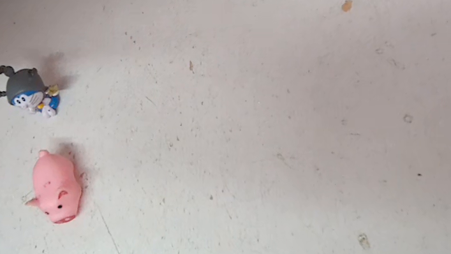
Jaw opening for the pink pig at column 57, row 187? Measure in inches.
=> 1.4in
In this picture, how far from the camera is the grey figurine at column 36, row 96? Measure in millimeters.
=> 332mm
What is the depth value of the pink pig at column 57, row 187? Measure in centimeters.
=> 30.8cm
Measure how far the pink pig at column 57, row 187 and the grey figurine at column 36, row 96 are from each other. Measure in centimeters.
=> 6.9cm
